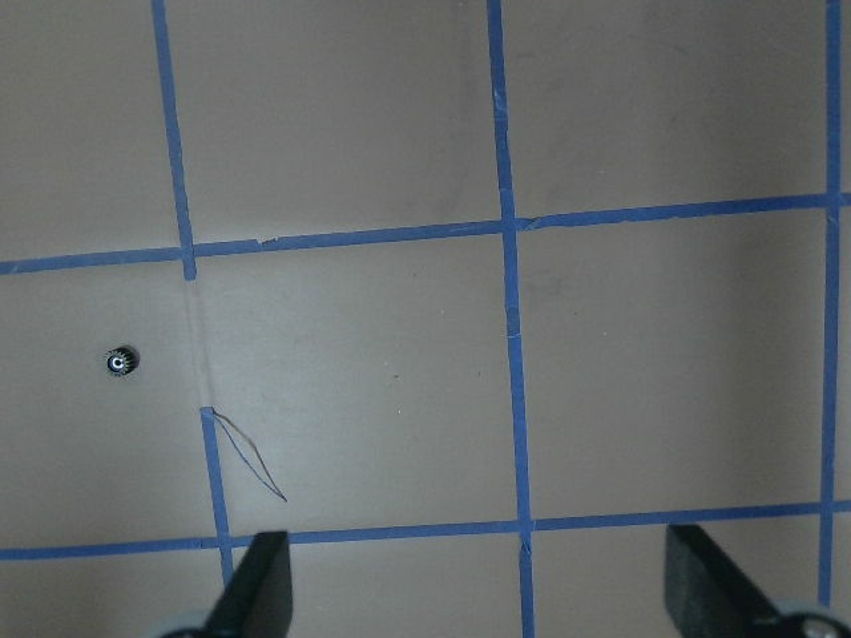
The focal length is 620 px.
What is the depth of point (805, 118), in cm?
44.6
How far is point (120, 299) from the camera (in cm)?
48.5
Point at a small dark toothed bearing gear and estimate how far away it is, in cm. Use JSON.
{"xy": [122, 359], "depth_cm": 48.6}
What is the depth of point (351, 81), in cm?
45.4
